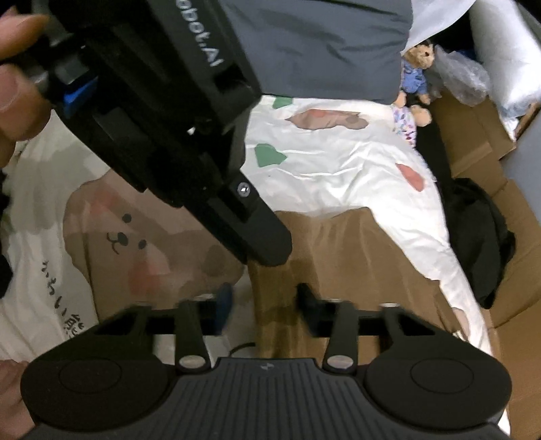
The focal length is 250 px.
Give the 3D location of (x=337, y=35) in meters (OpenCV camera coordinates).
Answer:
(0.130, -0.374, 0.369)

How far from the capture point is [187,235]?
271 mm

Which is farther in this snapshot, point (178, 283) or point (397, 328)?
point (178, 283)

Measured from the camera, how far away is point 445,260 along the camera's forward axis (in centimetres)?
40.4

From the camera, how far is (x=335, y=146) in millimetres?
446

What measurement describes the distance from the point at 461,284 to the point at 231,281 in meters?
0.431

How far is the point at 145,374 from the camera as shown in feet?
0.155

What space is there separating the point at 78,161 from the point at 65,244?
13.4cm

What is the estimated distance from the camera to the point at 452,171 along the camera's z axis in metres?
0.553

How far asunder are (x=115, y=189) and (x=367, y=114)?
19.61 inches

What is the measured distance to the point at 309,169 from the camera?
1.329 feet

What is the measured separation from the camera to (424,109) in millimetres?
546

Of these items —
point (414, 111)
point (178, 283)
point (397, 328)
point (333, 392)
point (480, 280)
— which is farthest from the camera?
point (414, 111)

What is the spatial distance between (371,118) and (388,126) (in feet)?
0.185

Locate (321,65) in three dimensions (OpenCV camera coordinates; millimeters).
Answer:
(103, -326, 421)

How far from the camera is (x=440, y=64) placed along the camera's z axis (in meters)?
0.454

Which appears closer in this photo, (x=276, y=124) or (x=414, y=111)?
(x=276, y=124)

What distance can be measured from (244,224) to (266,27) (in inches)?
17.86

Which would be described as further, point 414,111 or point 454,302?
point 414,111

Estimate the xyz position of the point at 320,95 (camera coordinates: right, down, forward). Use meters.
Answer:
(0.105, -0.282, 0.473)

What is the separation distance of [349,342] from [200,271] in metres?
0.211

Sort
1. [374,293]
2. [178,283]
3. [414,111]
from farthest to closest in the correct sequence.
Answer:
[414,111], [374,293], [178,283]

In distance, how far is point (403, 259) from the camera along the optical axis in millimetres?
337
